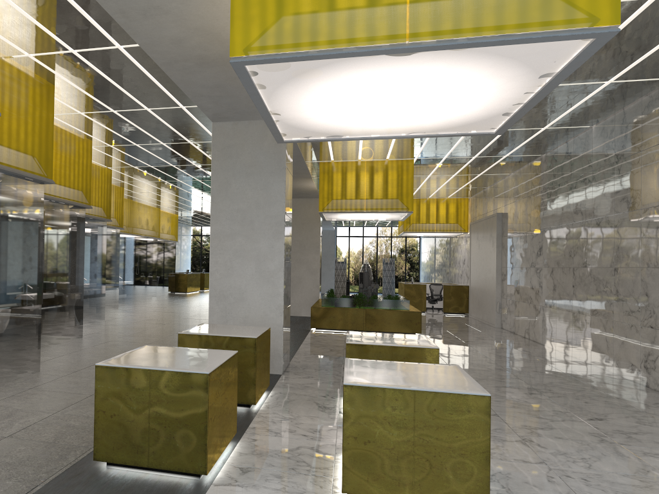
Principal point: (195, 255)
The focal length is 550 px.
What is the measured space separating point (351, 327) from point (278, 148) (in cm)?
952

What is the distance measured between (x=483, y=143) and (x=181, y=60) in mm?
11145

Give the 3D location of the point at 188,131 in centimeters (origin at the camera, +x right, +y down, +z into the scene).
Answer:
(-20, -340, 1507)

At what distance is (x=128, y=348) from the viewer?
567 inches

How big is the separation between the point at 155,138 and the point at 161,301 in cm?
1713

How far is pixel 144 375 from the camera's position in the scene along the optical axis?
584 centimetres

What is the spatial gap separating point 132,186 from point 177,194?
137 inches

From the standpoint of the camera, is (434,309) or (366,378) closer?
(366,378)

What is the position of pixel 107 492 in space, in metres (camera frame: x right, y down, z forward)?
(-0.88, 2.34, 5.41)

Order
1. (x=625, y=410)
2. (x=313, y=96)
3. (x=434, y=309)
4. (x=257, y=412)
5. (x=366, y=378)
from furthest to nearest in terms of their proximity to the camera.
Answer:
(x=434, y=309), (x=625, y=410), (x=257, y=412), (x=313, y=96), (x=366, y=378)

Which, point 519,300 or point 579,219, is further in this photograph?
point 519,300

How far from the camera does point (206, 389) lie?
565cm

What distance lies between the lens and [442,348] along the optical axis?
1578cm

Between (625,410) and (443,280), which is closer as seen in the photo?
(625,410)

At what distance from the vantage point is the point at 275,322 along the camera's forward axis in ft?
37.8

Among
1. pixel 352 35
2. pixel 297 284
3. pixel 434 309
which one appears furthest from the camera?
pixel 434 309

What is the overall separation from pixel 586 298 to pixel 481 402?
1152cm

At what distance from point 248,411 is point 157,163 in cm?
1308

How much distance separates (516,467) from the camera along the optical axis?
250 inches

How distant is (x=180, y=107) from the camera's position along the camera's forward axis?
12787 millimetres

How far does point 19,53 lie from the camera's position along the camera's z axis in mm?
9626

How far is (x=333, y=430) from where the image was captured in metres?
7.61

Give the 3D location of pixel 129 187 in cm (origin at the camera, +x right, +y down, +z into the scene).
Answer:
(-320, -329, 2658)
